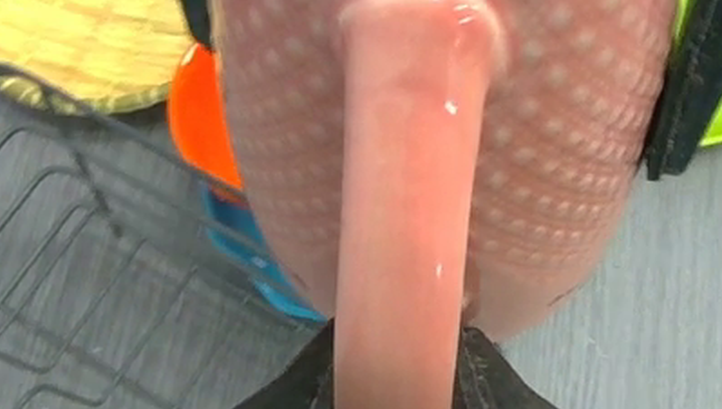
Question: Find the difference in distance from the camera, point column 87, row 58 versus point column 527, row 60. Report lengths in centimeters. A rough figure will do.
Answer: ~35 cm

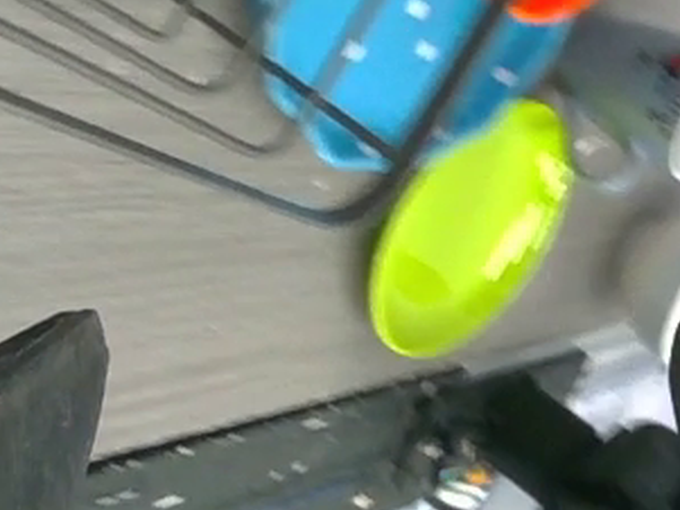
Question: Find the difference in distance from the camera, point column 536, row 276 versus point column 206, row 402. Report lengths in centimeters. A rough figure will do.
Answer: ~17 cm

